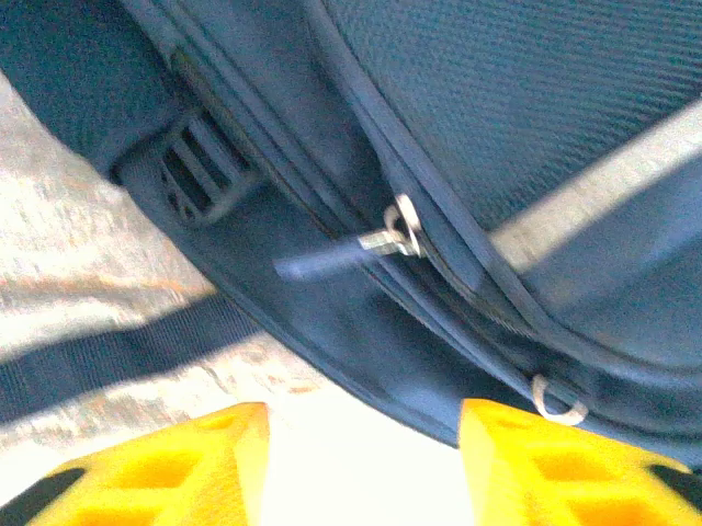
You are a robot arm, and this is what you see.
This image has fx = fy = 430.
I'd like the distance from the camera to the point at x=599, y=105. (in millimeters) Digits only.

92

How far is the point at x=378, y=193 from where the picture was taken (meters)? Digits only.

0.116

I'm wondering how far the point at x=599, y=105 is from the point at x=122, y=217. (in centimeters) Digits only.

17.1

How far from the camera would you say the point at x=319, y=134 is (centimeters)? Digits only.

11.5

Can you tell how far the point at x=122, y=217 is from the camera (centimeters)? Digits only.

17.5

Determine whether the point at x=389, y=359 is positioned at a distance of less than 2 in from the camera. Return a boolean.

False

